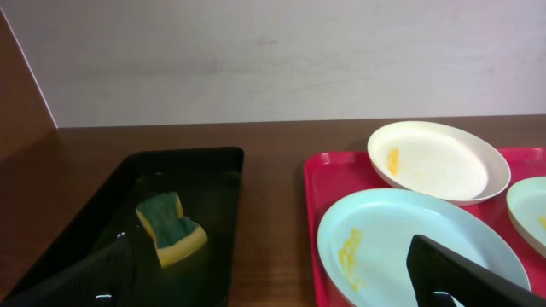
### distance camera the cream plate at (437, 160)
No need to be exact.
17 inches.

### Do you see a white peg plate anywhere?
Nope.

